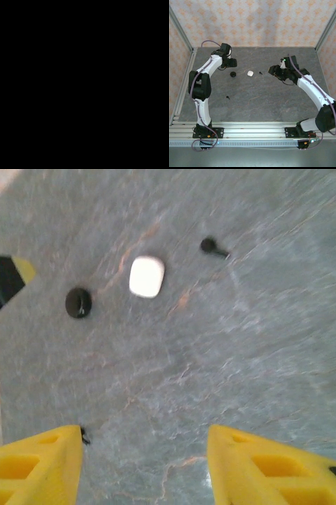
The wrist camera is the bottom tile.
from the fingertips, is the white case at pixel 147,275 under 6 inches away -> no
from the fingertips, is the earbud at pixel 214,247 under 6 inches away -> no
